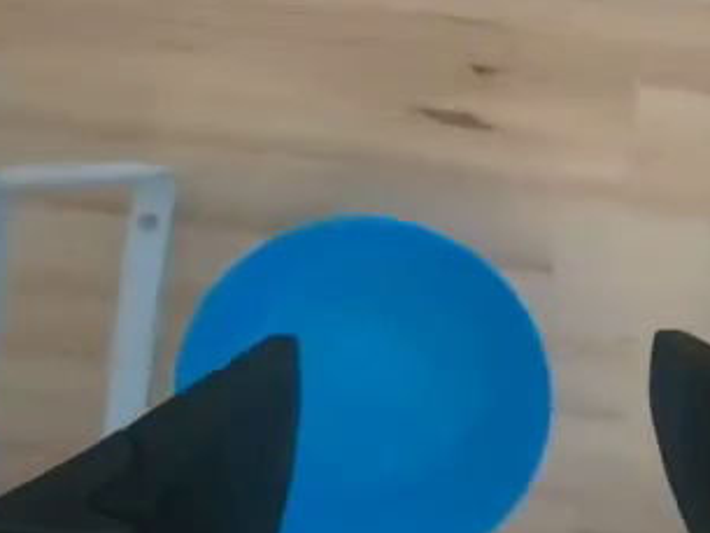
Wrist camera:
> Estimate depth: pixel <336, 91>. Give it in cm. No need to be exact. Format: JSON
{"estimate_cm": 27}
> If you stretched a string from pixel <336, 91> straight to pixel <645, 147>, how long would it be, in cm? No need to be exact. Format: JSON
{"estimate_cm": 12}
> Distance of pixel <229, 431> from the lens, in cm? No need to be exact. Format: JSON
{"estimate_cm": 8}
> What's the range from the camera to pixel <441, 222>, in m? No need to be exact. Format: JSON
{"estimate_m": 0.28}
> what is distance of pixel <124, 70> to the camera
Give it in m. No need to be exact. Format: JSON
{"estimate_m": 0.28}
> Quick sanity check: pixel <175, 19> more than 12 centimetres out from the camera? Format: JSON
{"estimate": true}
